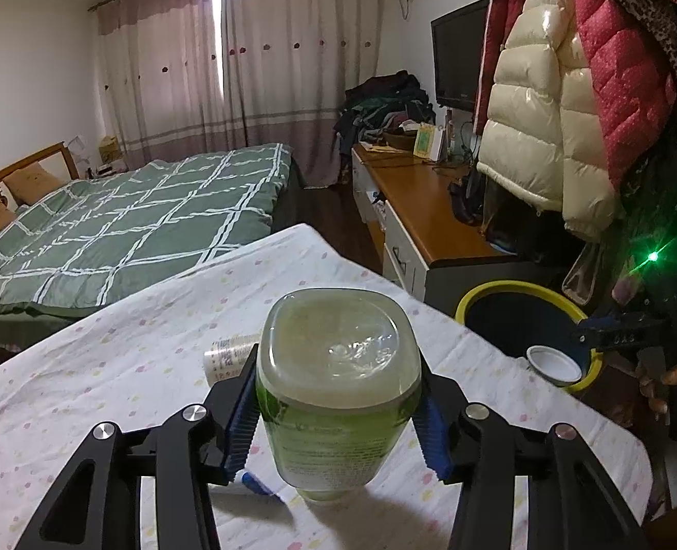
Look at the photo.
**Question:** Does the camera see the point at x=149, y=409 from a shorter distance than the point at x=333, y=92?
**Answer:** yes

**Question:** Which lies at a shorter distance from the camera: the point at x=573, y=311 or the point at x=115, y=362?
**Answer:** point at x=115, y=362

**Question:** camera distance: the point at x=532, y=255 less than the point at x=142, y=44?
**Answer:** yes

